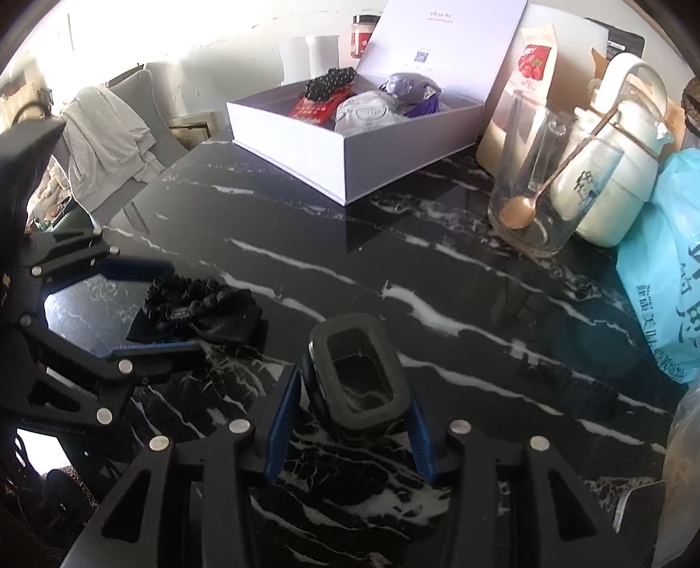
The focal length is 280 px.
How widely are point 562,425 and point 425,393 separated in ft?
0.334

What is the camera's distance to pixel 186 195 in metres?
0.240

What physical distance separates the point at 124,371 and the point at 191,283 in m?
0.079

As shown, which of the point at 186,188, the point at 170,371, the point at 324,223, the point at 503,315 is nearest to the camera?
the point at 170,371

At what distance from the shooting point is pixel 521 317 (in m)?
0.151

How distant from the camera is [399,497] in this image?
0.315ft

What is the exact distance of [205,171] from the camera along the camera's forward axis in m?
0.269

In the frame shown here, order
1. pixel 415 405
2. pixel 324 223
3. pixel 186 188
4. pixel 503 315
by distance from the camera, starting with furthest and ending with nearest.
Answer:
pixel 186 188 → pixel 324 223 → pixel 503 315 → pixel 415 405

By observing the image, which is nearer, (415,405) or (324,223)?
(415,405)

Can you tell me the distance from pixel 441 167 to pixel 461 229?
9.7cm

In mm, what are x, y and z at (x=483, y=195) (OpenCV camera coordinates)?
(124, -84, 228)

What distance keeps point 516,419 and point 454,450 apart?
0.077 m

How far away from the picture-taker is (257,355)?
0.140 metres

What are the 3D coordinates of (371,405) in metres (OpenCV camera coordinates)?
(0.010, 0.058, 0.124)

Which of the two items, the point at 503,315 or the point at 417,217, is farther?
the point at 417,217

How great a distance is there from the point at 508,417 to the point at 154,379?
17.8 cm

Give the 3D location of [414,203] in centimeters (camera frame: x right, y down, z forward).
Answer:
(5.3, -6.6, 21.7)

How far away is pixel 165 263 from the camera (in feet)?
0.526

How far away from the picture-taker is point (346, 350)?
11.1cm

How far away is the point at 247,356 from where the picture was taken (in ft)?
0.458

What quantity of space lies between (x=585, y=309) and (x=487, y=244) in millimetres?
96

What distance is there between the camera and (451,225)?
20.0 centimetres

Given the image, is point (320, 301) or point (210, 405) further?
point (320, 301)
